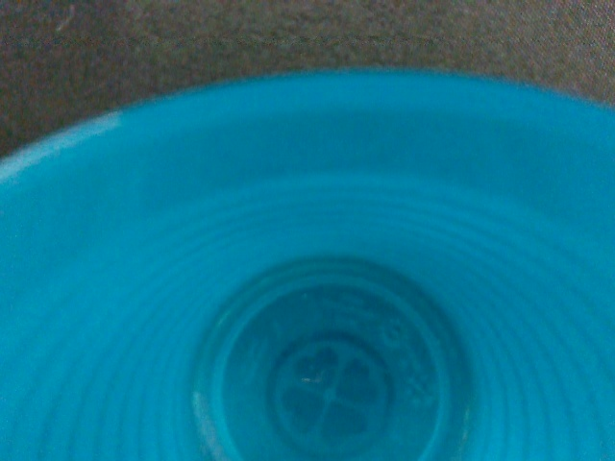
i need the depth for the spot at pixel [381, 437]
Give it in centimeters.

11.2 centimetres

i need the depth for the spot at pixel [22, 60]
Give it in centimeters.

11.5 centimetres

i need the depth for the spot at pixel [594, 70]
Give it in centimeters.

11.2 centimetres

